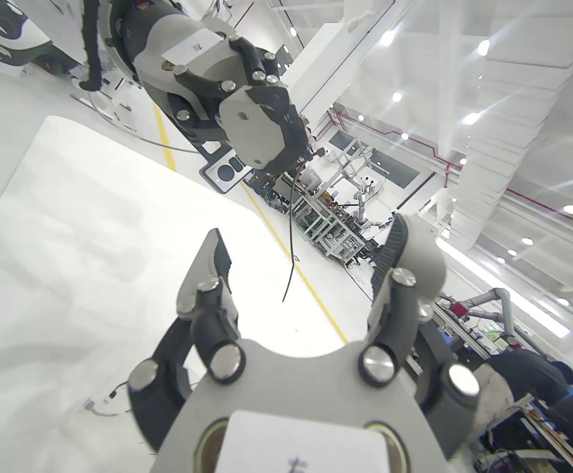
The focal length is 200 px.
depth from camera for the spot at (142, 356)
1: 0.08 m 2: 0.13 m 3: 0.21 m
3
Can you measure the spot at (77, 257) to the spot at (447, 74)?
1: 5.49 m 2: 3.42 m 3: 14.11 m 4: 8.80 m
1
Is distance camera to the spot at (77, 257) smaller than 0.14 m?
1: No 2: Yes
1
